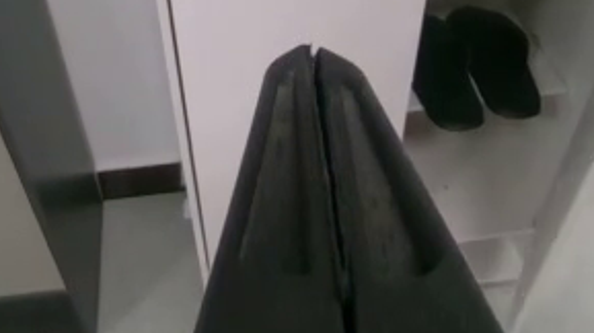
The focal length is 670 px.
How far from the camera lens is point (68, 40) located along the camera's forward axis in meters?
0.99

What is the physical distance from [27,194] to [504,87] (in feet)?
2.06

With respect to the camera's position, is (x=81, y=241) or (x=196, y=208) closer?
(x=196, y=208)

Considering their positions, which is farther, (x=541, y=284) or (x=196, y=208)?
(x=541, y=284)

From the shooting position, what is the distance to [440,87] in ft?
3.02

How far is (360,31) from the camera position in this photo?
0.70 m

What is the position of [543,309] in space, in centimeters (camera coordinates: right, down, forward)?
(39.5, 22.8, 115.4)

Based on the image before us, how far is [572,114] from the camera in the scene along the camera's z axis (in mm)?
912

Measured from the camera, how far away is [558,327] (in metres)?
1.14

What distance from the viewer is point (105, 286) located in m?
1.16

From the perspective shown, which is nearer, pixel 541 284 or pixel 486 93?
pixel 486 93

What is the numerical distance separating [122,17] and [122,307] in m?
0.48

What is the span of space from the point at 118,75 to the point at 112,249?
32.3cm

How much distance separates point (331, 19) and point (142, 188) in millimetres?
698

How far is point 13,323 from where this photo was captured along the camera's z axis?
104.7 cm

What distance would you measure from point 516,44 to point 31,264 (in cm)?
73.1

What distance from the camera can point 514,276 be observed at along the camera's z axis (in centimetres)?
117.6

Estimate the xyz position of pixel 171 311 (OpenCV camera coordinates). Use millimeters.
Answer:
(-211, 236, 1138)

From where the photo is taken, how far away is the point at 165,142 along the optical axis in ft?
3.92

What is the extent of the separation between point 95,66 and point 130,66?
5.4 cm

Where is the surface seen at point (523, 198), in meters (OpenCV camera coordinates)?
(0.352, 0.047, 1.105)
